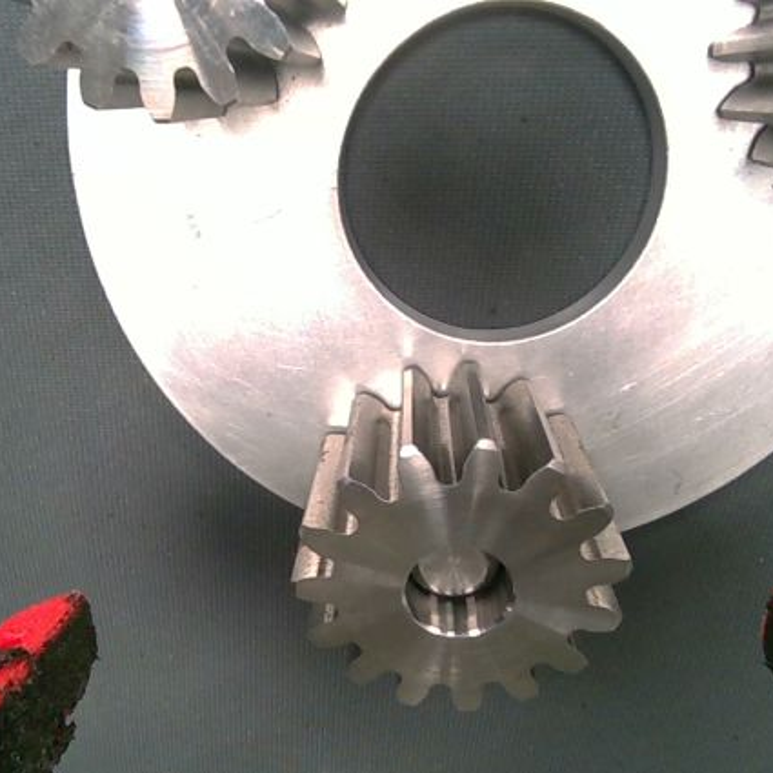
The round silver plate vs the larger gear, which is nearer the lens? the larger gear
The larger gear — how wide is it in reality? 4.8 cm
